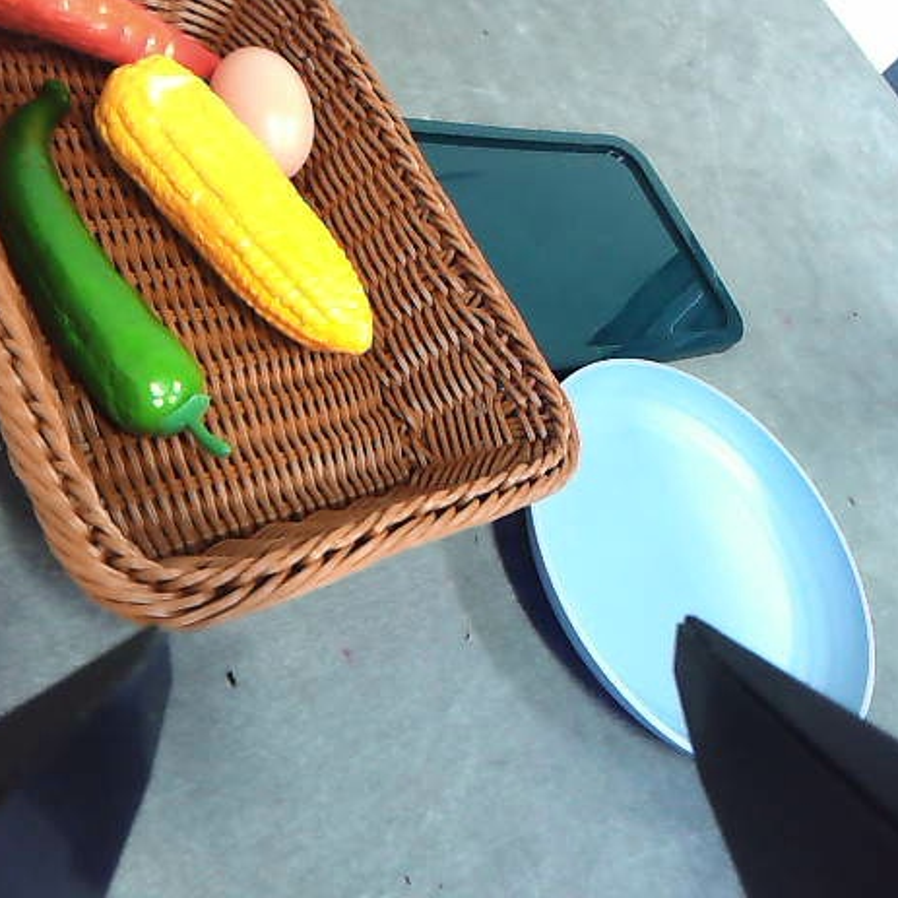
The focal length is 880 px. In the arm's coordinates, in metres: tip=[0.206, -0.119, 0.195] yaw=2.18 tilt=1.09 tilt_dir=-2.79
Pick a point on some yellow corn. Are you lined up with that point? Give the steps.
Yellow corn: at (235, 198)
Spot straight below the gripper: (150, 894)
Gap right in the image ≈ -0.027 m, after correcting for the viewing angle (in raw pixels, the point is right of the landing spot)
Gap up in the image ≈ 0.213 m
Image right, in the arm's axes = (cos(yaw), sin(yaw)) = (cos(2.18), sin(2.18)) = (-0.572, 0.820)
Image up, in the arm's axes = (-sin(yaw), cos(yaw)) = (-0.820, -0.572)
Move = gap right × image right + gap up × image up = -0.027 × (-0.572, 0.820) + 0.213 × (-0.820, -0.572) = (-0.159, -0.144) m
Goal = tip + move = (0.206, -0.119) + (-0.159, -0.144) = (0.047, -0.263) m
Distance to move = √((-0.159)² + (-0.144)²) = 0.215 m
Lined up (within 0.02 m)? 0.215 ≥ 0.02, so no
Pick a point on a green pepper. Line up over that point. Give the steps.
Green pepper: at (92, 297)
Spot straight below the gripper: (150, 894)
Gap right in the image ≈ -0.063 m
Gap up in the image ≈ 0.158 m
Image right, in the arm's axes = (cos(yaw), sin(yaw)) = (cos(2.18), sin(2.18)) = (-0.572, 0.820)
Image up, in the arm's axes = (-sin(yaw), cos(yaw)) = (-0.820, -0.572)
Move = gap right × image right + gap up × image up = -0.063 × (-0.572, 0.820) + 0.158 × (-0.820, -0.572) = (-0.094, -0.142) m
Goal = tip + move = (0.206, -0.119) + (-0.094, -0.142) = (0.112, -0.261) m
Distance to move = √((-0.094)² + (-0.142)²) = 0.170 m
Lined up to begin with (within 0.02 m)? 0.170 ≥ 0.02, so no
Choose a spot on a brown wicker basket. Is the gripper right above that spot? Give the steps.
Brown wicker basket: at (431, 460)
Spot straight below the gripper: (150, 894)
Gap right in the image ≈ 0.078 m
Gap up in the image ≈ 0.163 m
Image right, in the arm's axes = (cos(yaw), sin(yaw)) = (cos(2.18), sin(2.18)) = (-0.572, 0.820)
Image up, in the arm's axes = (-sin(yaw), cos(yaw)) = (-0.820, -0.572)
Move = gap right × image right + gap up × image up = 0.078 × (-0.572, 0.820) + 0.163 × (-0.820, -0.572) = (-0.178, -0.029) m
Goal = tip + move = (0.206, -0.119) + (-0.178, -0.029) = (0.028, -0.148) m
Distance to move = √((-0.178)² + (-0.029)²) = 0.180 m
Lined up (within 0.02 m)? 0.180 ≥ 0.02, so no
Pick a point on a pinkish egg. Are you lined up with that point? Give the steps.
Pinkish egg: at (268, 103)
Spot straight below the gripper: (150, 894)
Gap right in the image ≈ -0.022 m, after correcting for the viewing angle (in raw pixels, the point is right of the landing spot)
Gap up in the image ≈ 0.280 m
Image right, in the arm's axes = (cos(yaw), sin(yaw)) = (cos(2.18), sin(2.18)) = (-0.572, 0.820)
Image up, in the arm's axes = (-sin(yaw), cos(yaw)) = (-0.820, -0.572)
Move = gap right × image right + gap up × image up = -0.022 × (-0.572, 0.820) + 0.280 × (-0.820, -0.572) = (-0.217, -0.178) m
Goal = tip + move = (0.206, -0.119) + (-0.217, -0.178) = (-0.011, -0.297) m
Distance to move = √((-0.217)² + (-0.178)²) = 0.281 m
Lined up (within 0.02 m)? 0.281 ≥ 0.02, so no
